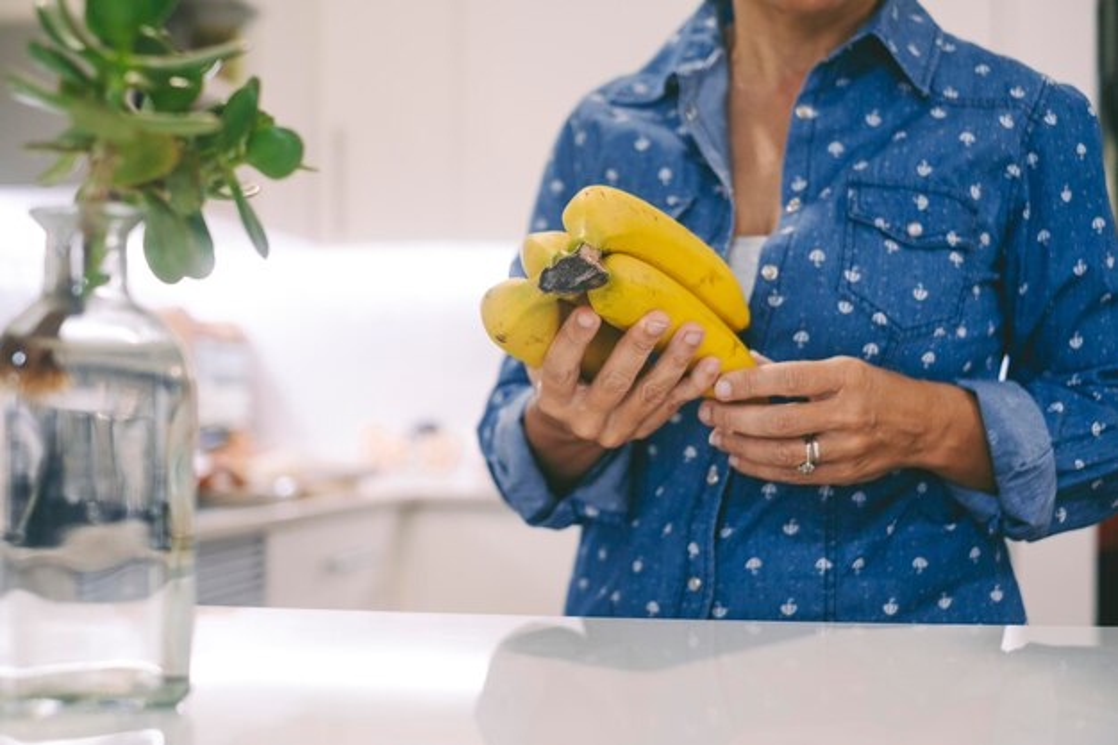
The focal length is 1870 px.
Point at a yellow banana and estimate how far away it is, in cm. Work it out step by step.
Position in the image: (656, 247)
Edges: (574, 197), (747, 306)
Apparent size = sqrt((747 - 574)**2 + (306 - 197)**2) = 204 px
True size ~ 14.4 cm
Distance from the camera = focal length * true size / apparent size = 1870 * 14.4 / 204 = 132.0 cm
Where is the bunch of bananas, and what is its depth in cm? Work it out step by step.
Position in the image: (618, 283)
Edges: (493, 286), (736, 283)
Apparent size = sqrt((736 - 493)**2 + (286 - 283)**2) = 243 px
True size ~ 17.1 cm
Distance from the camera = focal length * true size / apparent size = 1870 * 17.1 / 243 = 131.6 cm
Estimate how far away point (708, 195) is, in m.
1.61
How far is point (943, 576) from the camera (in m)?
1.51
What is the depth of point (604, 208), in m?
1.28
